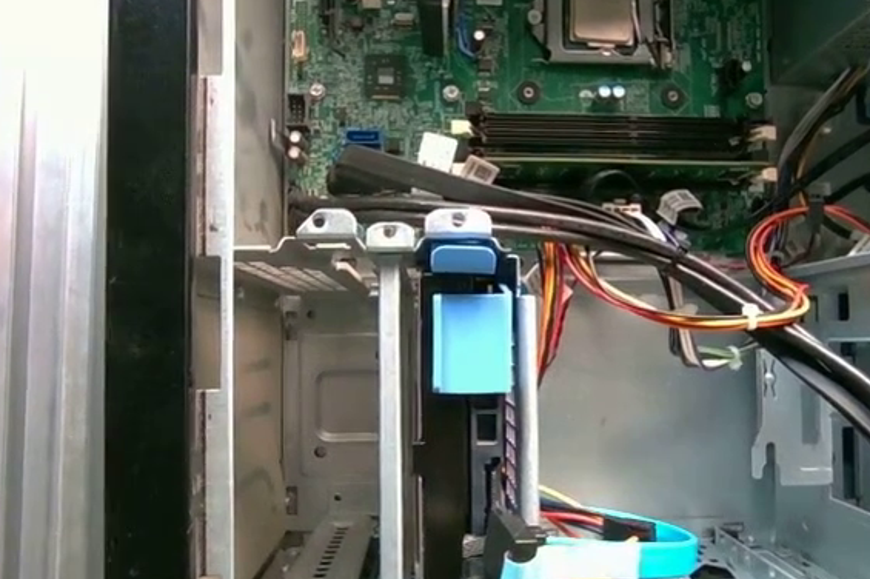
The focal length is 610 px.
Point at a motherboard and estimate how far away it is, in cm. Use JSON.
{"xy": [584, 68], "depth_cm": 30.8}
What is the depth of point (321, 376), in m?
0.309
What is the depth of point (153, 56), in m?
0.139
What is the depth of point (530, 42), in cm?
30.7
